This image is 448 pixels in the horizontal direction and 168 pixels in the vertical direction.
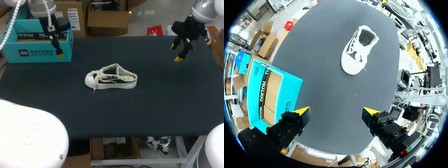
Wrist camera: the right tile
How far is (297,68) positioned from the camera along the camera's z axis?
29.3cm

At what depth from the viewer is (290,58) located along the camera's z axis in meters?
0.292

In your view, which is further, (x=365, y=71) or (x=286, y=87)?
(x=365, y=71)

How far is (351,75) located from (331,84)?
0.093 metres

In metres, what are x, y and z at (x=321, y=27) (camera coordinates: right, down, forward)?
(-0.078, -0.286, 0.306)

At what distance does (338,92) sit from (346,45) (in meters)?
0.213

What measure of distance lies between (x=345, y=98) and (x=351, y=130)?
173mm

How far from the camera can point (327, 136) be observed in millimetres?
289

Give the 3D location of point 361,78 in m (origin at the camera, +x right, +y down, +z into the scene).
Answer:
(0.107, -0.014, 0.310)

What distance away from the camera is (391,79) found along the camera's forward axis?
1.064ft

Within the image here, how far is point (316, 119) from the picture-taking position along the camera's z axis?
11.41 inches

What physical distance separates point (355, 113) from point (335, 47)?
0.309 metres

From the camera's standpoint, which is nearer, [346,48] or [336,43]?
[346,48]

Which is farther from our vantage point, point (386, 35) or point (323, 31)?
point (386, 35)

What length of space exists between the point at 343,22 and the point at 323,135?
606 millimetres

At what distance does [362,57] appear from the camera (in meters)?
0.243

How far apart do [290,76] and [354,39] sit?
9.80 inches

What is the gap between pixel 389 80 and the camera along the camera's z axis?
1.059 ft

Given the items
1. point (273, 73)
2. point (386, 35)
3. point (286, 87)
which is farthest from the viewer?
point (386, 35)

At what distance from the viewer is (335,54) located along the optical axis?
0.305m

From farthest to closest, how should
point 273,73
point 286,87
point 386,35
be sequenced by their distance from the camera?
1. point 386,35
2. point 273,73
3. point 286,87

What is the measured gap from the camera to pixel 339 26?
31.2cm

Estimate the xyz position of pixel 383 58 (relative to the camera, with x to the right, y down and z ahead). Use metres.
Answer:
(0.247, -0.128, 0.324)
